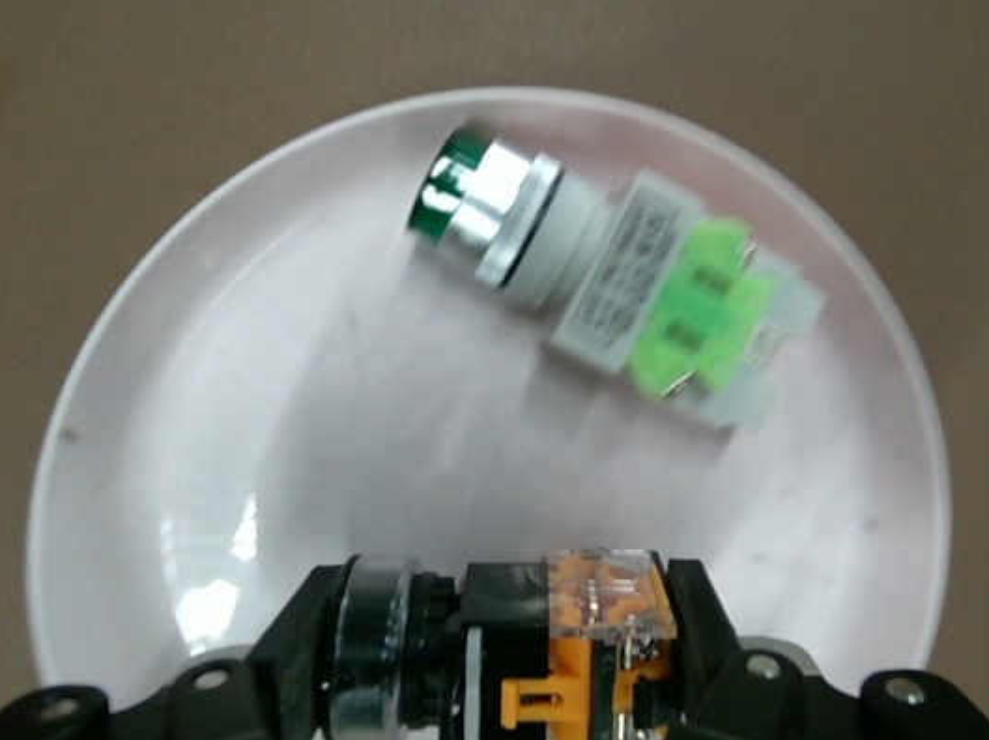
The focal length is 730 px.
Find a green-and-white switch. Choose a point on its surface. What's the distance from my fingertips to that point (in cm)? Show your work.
Where the fingertips would meet: pixel (510, 592), depth ≈ 16.4 cm
Green-and-white switch: pixel (606, 283), depth ≈ 13.8 cm
Forward = object depth - fingertip depth = 13.8 - 16.4 = -2.6 cm
Right of the fingertips ≈ 2.0 cm
Down from the fingertips ≈ -6.9 cm
Straight-line distance = sqrt(forward^2 + right^2 + down^2) = sqrt((-2.6)^2 + 2.0^2 + (-6.9)^2) = 7.6 cm
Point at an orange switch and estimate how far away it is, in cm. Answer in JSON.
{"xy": [578, 636], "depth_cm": 11.7}
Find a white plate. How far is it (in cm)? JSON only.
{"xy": [212, 421], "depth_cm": 15.2}
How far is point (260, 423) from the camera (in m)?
0.154
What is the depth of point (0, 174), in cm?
14.6
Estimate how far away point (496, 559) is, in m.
0.163
